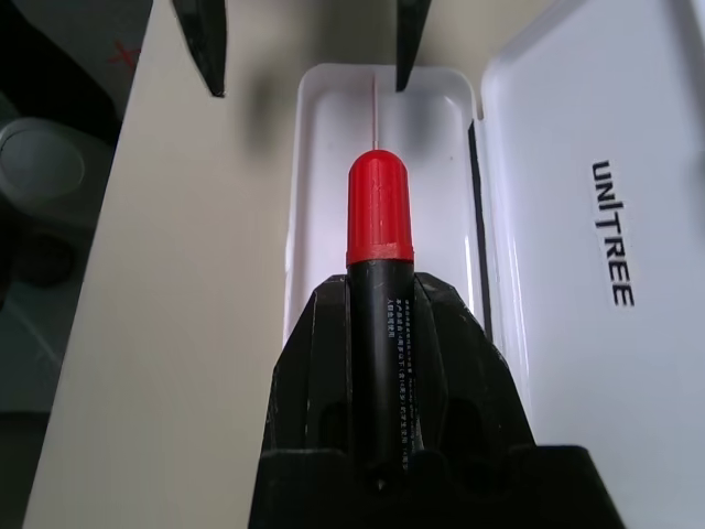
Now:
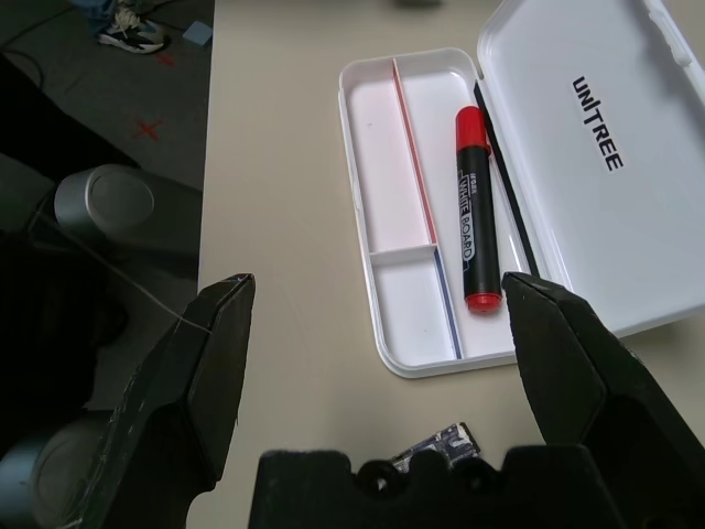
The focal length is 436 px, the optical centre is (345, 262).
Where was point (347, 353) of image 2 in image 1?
[244, 453]
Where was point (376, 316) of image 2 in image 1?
hidden
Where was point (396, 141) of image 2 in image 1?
hidden
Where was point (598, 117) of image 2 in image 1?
[616, 225]
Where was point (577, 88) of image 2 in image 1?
[597, 175]
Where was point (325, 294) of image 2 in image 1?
[232, 369]
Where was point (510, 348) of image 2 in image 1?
hidden
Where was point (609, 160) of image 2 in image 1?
[617, 289]
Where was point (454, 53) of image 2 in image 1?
[453, 77]
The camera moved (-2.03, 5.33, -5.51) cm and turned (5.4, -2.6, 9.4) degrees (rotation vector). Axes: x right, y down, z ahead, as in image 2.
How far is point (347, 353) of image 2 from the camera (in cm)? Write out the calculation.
In image 1: (244, 453)
Lens distortion: small
Without the rotation = (244, 453) rotated by (-5.4, 2.6, -9.4) degrees = (297, 515)
Shift in y = 515 - 353 = 162 px
Pixels from centre = 515 - 262 = 253 px
Depth = (focal length · move down - pixels from centre · move ahead) / shift = (436 · 5.33 - 253 · (-5.51)) / 162 = (2323.88 - (-1394.03)) / 162 = 3717.91 / 162 = 23.0 cm
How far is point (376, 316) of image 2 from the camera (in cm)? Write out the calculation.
In image 1: hidden, so can't triangulate
Depth by eye ≈ 22.3 cm
